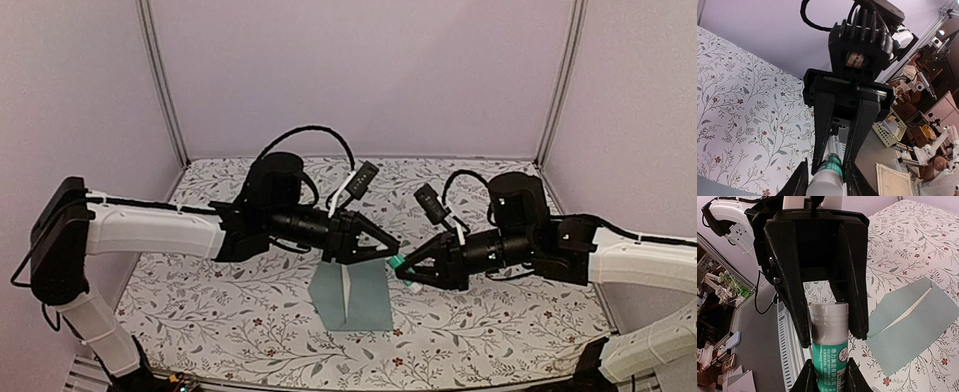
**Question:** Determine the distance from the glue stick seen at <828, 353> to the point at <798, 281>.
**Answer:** From the glue stick seen at <828, 353> to the point at <798, 281> it is 4.5 cm.

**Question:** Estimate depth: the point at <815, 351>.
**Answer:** In camera coordinates, the point at <815, 351> has a depth of 7.8 cm.

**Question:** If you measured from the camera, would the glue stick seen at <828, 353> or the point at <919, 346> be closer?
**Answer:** Between the glue stick seen at <828, 353> and the point at <919, 346>, the lens is nearest to the glue stick seen at <828, 353>.

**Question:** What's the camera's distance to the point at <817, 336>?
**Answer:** The range from the camera to the point at <817, 336> is 7.6 cm.

